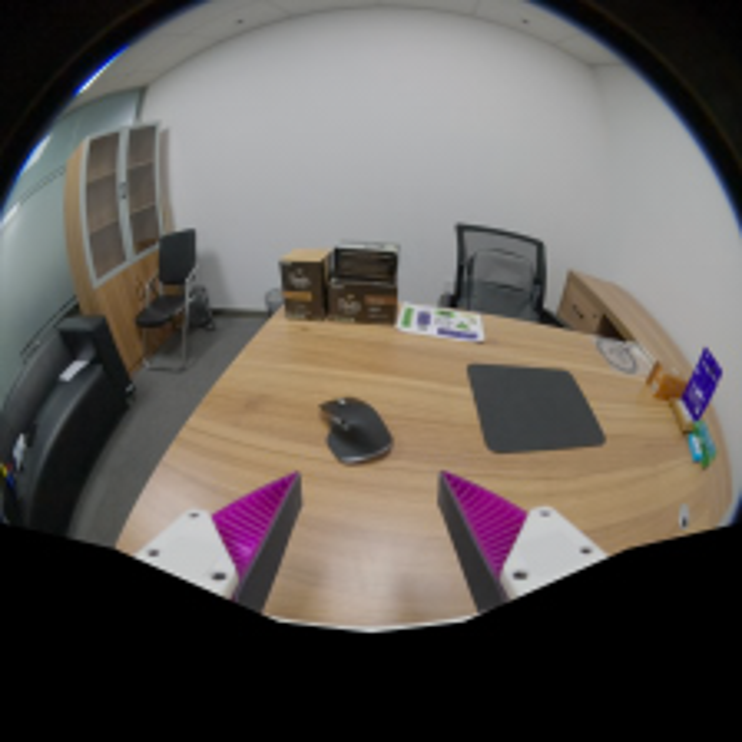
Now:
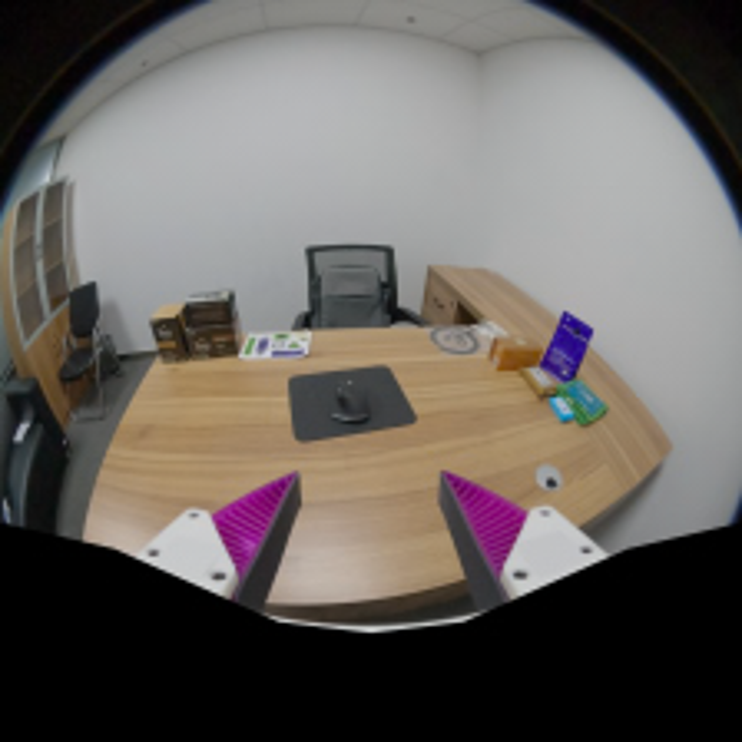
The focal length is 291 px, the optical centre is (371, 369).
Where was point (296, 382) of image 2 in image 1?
[477, 372]
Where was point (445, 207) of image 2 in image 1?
[581, 212]
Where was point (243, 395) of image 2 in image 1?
[408, 377]
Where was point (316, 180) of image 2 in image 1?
[456, 159]
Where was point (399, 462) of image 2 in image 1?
[594, 490]
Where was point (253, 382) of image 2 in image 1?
[419, 362]
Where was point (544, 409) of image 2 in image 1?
[685, 446]
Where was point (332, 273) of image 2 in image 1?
[486, 256]
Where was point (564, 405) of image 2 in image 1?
[697, 445]
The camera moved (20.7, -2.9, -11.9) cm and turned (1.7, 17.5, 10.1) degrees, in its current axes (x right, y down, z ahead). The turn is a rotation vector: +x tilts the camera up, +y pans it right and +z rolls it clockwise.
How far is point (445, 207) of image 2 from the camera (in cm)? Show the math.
Same point in image 1: (581, 212)
Lens distortion: too large to triangulate
Depth by eye ≈ 173.6 cm
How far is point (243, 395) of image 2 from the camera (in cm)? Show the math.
Same point in image 1: (408, 377)
Lens distortion: too large to triangulate
Depth by eye ≈ 62.1 cm
